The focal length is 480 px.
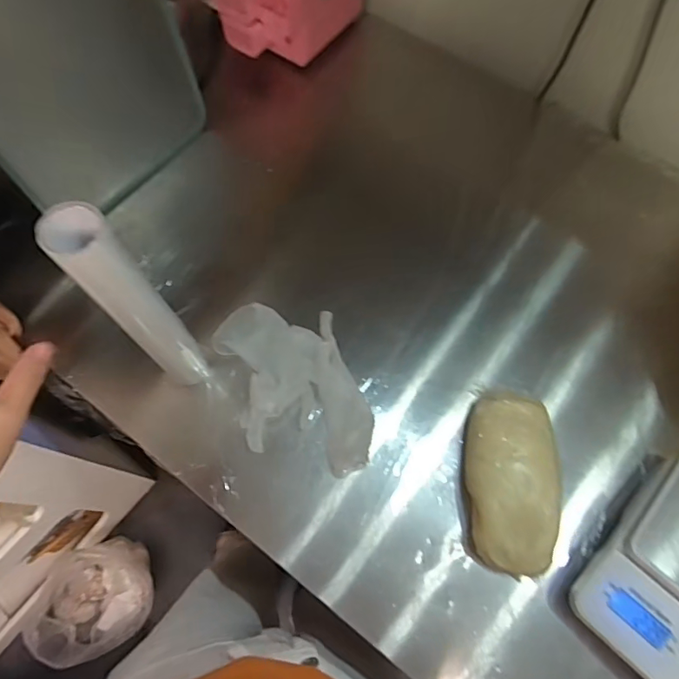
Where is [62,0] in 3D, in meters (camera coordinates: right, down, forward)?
(-0.335, -0.410, 0.592)

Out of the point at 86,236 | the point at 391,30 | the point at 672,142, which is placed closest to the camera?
the point at 86,236

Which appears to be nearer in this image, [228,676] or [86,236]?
[86,236]

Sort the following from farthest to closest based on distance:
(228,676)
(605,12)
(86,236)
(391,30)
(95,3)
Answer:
(391,30)
(605,12)
(95,3)
(228,676)
(86,236)

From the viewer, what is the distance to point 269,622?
101.8 centimetres

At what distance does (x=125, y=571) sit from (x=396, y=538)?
74.6cm

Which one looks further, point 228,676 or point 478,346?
point 478,346

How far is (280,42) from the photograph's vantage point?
78.7cm

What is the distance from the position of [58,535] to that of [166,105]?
1.037 meters

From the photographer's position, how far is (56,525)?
45.09 inches

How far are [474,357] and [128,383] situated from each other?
4.102 ft

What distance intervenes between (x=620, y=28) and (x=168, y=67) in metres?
0.705

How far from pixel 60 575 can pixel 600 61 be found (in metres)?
1.596

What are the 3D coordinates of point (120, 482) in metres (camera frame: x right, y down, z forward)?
(-0.568, 0.371, 1.247)

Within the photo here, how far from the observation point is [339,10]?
2.671 ft

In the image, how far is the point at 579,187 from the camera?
0.829 metres

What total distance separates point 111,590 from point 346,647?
61.9 centimetres

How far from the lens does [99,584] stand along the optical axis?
48.43 inches

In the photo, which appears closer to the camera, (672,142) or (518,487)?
(518,487)

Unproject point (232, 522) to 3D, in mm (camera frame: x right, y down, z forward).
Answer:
(-126, 215, 565)

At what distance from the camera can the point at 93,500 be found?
1.197 m

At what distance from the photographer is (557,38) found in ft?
2.724

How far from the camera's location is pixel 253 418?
1.942 feet
